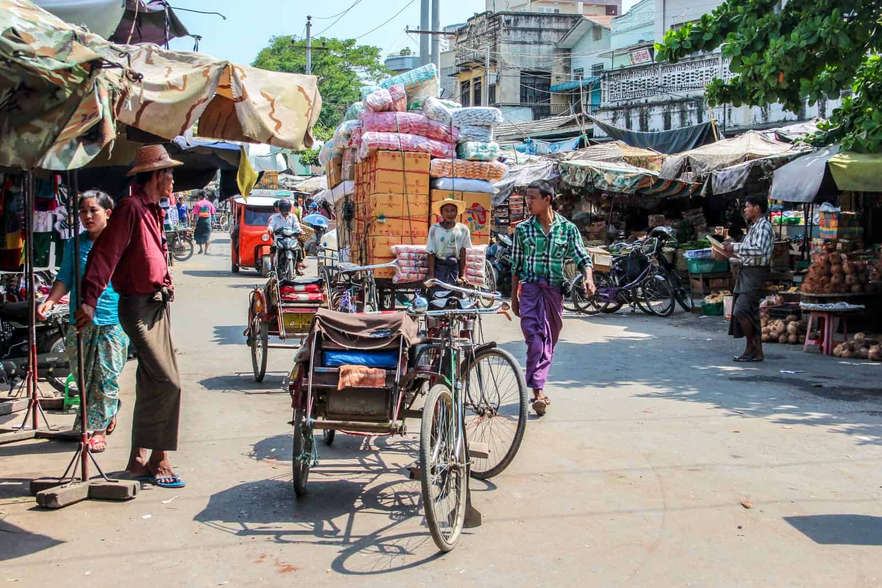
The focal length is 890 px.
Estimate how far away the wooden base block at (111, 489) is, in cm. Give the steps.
Opposite edges: (87, 490), (139, 490)
Actual size ~ 29.8 cm
Size in pixels = 139 - 87 = 52 px
Distance = focal length * actual size / size in pixels = 890 * 29.8 / 52 = 510.0 cm
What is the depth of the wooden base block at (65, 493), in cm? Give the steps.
Opposite edges: (36, 502), (88, 490)
Actual size ~ 30.3 cm
Size in pixels = sqrt((88 - 36)**2 + (502 - 490)**2) = 53 px
Distance = focal length * actual size / size in pixels = 890 * 30.3 / 53 = 508.8 cm
